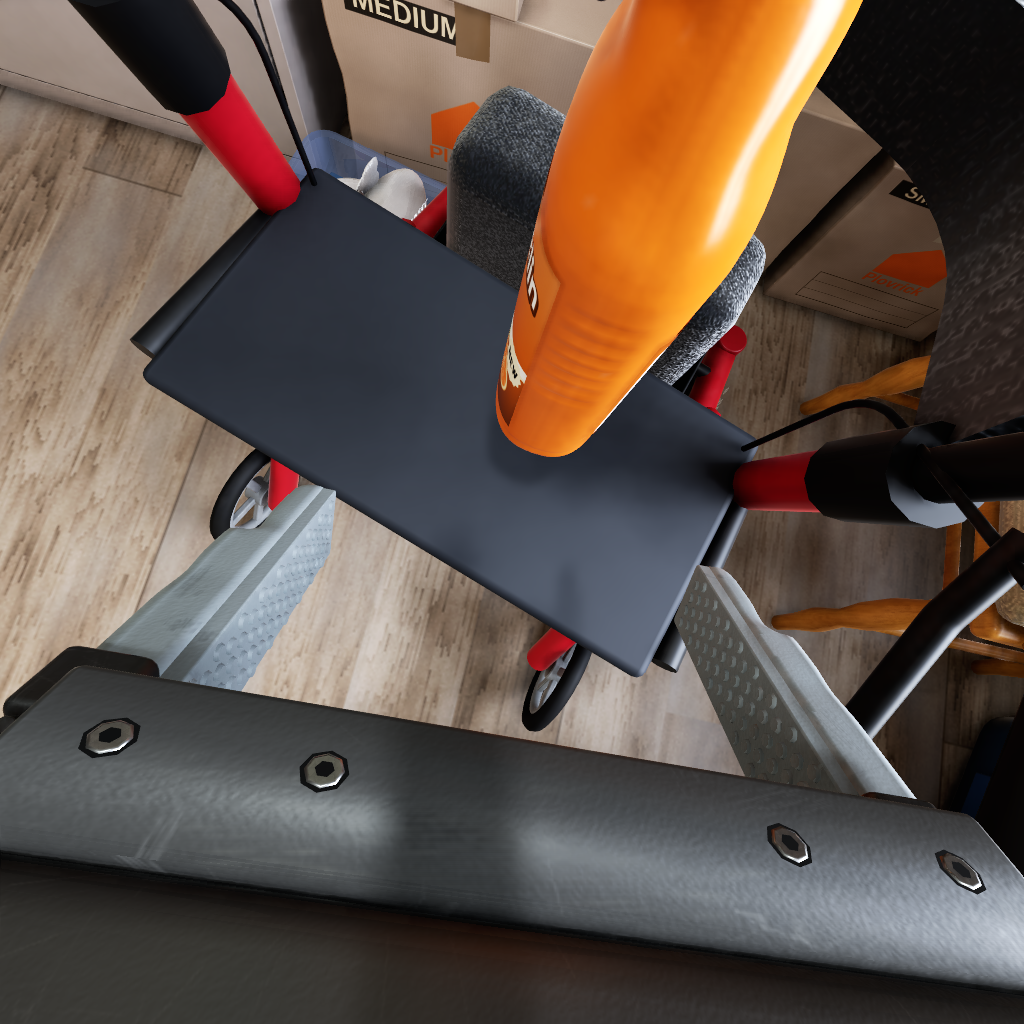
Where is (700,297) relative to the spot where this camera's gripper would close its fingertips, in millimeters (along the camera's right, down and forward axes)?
(52, -73, -2)

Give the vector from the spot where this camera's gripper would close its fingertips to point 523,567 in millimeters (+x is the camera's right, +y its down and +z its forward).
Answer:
(8, 30, 264)

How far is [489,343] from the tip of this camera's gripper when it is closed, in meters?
0.330

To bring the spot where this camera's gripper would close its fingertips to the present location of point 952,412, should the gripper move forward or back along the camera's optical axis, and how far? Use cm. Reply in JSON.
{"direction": "forward", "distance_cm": 11.4}

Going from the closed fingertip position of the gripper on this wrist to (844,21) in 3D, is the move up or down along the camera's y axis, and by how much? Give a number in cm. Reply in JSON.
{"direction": "up", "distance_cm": 10.9}

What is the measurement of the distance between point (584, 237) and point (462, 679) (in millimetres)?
872

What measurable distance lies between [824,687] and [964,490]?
0.188 meters

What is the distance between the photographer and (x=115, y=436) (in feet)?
3.029

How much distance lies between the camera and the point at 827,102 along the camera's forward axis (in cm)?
78.6

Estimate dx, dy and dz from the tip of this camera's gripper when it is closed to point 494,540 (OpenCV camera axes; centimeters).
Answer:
(-1.4, 0.9, 26.5)

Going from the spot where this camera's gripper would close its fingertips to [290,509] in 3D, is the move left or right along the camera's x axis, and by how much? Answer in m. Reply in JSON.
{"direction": "left", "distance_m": 0.053}

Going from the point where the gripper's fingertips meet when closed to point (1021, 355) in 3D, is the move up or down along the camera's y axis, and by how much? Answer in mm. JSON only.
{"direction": "up", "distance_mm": 84}

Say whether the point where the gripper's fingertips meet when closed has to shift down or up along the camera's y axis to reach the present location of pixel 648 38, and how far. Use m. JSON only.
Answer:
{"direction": "up", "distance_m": 0.110}

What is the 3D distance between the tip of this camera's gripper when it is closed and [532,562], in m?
0.267

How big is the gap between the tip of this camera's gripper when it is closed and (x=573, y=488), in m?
0.286

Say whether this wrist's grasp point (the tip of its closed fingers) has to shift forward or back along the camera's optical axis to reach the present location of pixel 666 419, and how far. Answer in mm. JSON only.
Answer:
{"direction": "forward", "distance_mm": 301}

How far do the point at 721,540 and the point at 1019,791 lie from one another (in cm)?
31.4

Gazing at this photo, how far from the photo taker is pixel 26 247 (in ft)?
3.150

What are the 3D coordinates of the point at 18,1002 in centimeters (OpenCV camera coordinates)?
(-3.1, 3.1, 3.4)

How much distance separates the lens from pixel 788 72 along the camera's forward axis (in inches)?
4.24
